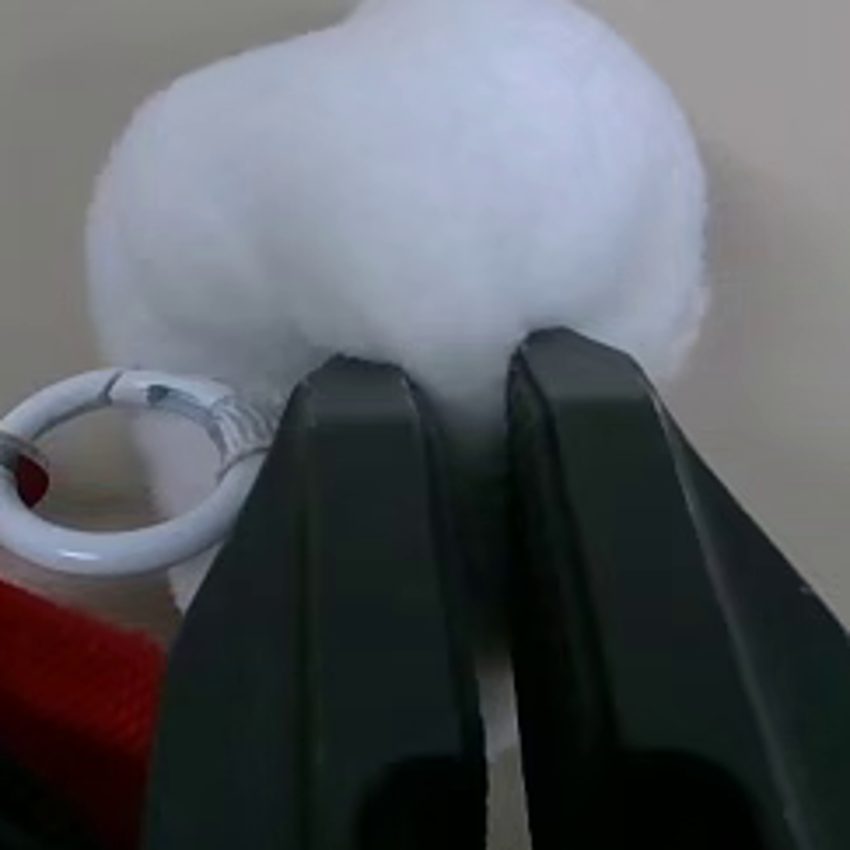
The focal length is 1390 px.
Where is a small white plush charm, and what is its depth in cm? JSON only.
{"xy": [449, 173], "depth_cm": 9.0}
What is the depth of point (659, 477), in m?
0.072
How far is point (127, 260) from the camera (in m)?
0.101
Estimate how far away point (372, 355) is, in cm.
8.7
